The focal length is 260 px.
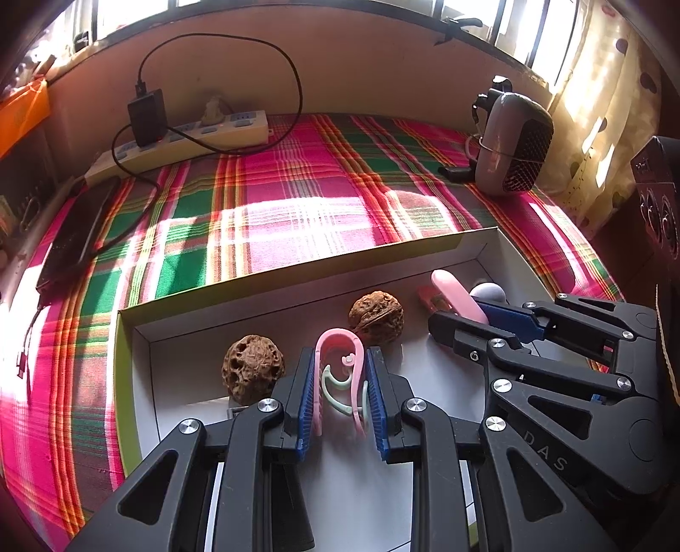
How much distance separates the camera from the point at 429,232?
0.20 meters

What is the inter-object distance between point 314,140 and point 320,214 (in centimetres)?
15.6

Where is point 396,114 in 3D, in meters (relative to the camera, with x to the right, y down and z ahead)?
(0.103, -0.318, 0.392)

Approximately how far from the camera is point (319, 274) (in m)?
0.13

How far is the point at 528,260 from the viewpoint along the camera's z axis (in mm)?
205

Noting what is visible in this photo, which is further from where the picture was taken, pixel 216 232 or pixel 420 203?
pixel 420 203

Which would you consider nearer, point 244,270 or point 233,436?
point 233,436

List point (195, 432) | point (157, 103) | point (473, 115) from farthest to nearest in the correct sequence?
point (473, 115)
point (157, 103)
point (195, 432)

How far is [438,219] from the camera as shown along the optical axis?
21.5 centimetres

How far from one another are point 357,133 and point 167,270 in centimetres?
29.9

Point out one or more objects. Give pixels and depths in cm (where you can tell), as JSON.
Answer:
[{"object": "white box", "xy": [298, 280], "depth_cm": 12.9}, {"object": "power strip", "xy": [230, 133], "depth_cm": 24.0}, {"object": "plaid cloth", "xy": [298, 200], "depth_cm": 20.5}, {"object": "dark phone", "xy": [77, 238]}]

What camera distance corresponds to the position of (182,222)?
17.7cm

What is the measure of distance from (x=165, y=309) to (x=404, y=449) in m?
0.12

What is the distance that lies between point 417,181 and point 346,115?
218 millimetres

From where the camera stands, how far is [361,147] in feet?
0.94

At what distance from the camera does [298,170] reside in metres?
0.23

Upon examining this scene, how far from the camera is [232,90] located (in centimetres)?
28.4

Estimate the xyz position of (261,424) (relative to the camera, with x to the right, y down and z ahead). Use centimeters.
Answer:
(-2.4, 4.1, 6.8)
